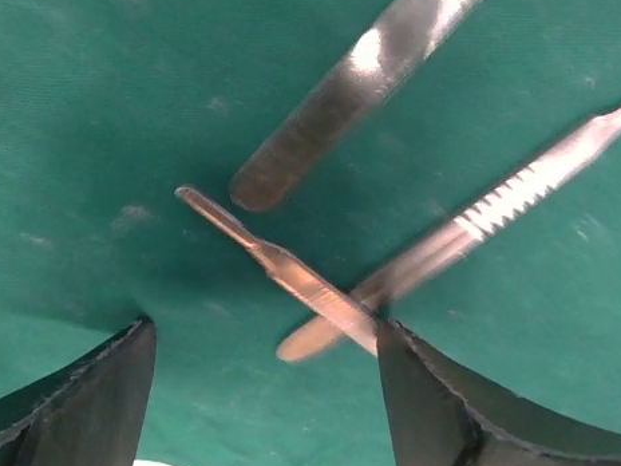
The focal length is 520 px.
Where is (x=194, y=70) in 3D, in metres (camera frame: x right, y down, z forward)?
(-0.022, -0.031, 0.100)

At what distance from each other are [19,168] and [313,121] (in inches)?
2.57

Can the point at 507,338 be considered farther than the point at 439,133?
Yes

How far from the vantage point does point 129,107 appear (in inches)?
4.10

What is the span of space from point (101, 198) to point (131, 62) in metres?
0.035

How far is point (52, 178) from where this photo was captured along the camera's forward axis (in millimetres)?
114

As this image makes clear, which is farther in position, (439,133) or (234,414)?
(234,414)

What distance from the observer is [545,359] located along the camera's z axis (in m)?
0.163

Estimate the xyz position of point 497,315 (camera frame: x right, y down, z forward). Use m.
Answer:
(0.053, 0.023, 0.149)

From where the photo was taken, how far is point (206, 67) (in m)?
0.099

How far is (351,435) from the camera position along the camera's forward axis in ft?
0.623

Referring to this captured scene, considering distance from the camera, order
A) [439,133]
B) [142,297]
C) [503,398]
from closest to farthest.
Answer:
[503,398] → [439,133] → [142,297]

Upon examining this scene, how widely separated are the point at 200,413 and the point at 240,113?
0.378ft

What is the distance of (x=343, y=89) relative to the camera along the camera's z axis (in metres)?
0.103

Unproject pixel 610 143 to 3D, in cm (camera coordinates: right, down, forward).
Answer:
(6.5, -1.9, 11.4)

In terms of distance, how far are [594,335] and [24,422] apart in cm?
15.0

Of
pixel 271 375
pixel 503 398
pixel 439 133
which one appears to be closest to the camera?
pixel 503 398

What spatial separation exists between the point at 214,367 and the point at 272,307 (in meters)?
0.033

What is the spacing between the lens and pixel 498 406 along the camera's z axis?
0.280 ft

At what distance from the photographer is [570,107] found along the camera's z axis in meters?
0.108

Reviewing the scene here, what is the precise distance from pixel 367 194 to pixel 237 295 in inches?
1.82

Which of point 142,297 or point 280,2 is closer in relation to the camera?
point 280,2

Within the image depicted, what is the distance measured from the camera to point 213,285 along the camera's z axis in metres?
0.138
